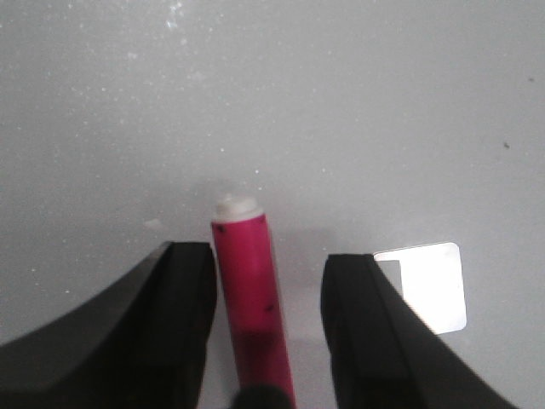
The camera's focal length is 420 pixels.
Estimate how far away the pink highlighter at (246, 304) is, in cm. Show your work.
Actual span ≈ 1.4 cm
Edge pixels: (227, 308), (279, 298)
Span in the image = √((279 - 227)² + (308 - 298)²) = 53 px
Distance from the camera = focal length · actual span / span in the image = 420 · 1.4 / 53 = 11.1 cm
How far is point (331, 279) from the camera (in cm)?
10.4
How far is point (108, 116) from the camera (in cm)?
12.0
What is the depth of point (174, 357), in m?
0.075
